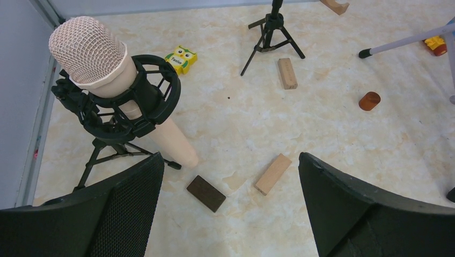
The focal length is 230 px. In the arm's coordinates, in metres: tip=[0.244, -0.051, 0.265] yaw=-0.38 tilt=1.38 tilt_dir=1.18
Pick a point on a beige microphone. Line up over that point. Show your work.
Beige microphone: at (89, 52)
Spot straight below the gripper: (225, 217)
Error right in the image ≈ -0.099 m
Error up in the image ≈ 0.067 m
Image right, in the arm's axes = (cos(yaw), sin(yaw)) = (cos(-0.38), sin(-0.38)) = (0.929, -0.371)
Image up, in the arm's axes = (-sin(yaw), cos(yaw)) = (0.371, 0.929)
Move = error right * image right + error up * image up = -0.099 * (0.929, -0.371) + 0.067 * (0.371, 0.929) = (-0.067, 0.099) m
Goal = tip + move = (0.244, -0.051) + (-0.067, 0.099) = (0.177, 0.048) m
Distance to move = sqrt((-0.067)^2 + 0.099^2) = 0.120 m
Lined up to begin with (within 0.02 m)? 0.120 >= 0.02, so no
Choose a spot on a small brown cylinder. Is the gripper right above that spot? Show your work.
Small brown cylinder: at (370, 100)
Spot straight below the gripper: (225, 217)
Error right in the image ≈ 0.284 m
Error up in the image ≈ 0.215 m
Image right, in the arm's axes = (cos(yaw), sin(yaw)) = (cos(-0.38), sin(-0.38)) = (0.929, -0.371)
Image up, in the arm's axes = (-sin(yaw), cos(yaw)) = (0.371, 0.929)
Move = error right * image right + error up * image up = 0.284 * (0.929, -0.371) + 0.215 * (0.371, 0.929) = (0.344, 0.094) m
Goal = tip + move = (0.244, -0.051) + (0.344, 0.094) = (0.588, 0.043) m
Distance to move = sqrt(0.344^2 + 0.094^2) = 0.357 m
Lined up (within 0.02 m)? 0.357 >= 0.02, so no
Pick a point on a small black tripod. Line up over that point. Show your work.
Small black tripod: at (273, 21)
Spot straight below the gripper: (225, 217)
Error right in the image ≈ 0.089 m
Error up in the image ≈ 0.348 m
Image right, in the arm's axes = (cos(yaw), sin(yaw)) = (cos(-0.38), sin(-0.38)) = (0.929, -0.371)
Image up, in the arm's axes = (-sin(yaw), cos(yaw)) = (0.371, 0.929)
Move = error right * image right + error up * image up = 0.089 * (0.929, -0.371) + 0.348 * (0.371, 0.929) = (0.212, 0.290) m
Goal = tip + move = (0.244, -0.051) + (0.212, 0.290) = (0.456, 0.239) m
Distance to move = sqrt(0.212^2 + 0.290^2) = 0.359 m
Lined up to begin with (within 0.02 m)? 0.359 >= 0.02, so no
